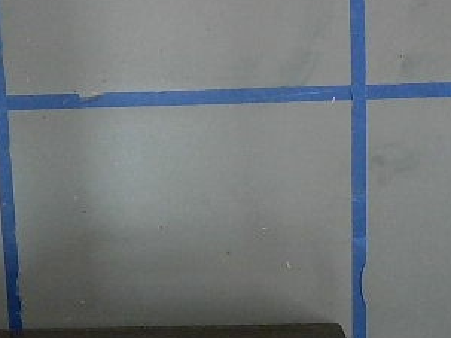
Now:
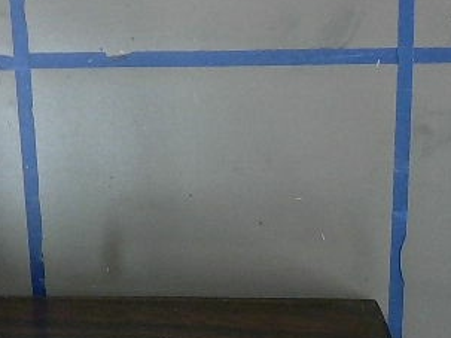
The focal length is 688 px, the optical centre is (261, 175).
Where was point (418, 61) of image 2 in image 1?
[371, 97]
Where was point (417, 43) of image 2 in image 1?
[369, 81]
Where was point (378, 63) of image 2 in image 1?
[334, 99]
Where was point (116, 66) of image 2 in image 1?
[90, 106]
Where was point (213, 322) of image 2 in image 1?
out of view
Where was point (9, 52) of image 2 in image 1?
out of view
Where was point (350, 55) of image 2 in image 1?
[307, 93]
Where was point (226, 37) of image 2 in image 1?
[192, 78]
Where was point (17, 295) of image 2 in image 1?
out of view
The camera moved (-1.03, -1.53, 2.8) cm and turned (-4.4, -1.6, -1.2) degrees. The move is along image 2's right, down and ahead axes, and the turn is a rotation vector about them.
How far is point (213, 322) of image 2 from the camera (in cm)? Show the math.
Match in image 1: out of view, so can't triangulate
Depth by eye ≈ 42.9 cm
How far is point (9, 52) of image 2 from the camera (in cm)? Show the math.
Match in image 1: out of view, so can't triangulate
Depth by eye ≈ 44.5 cm
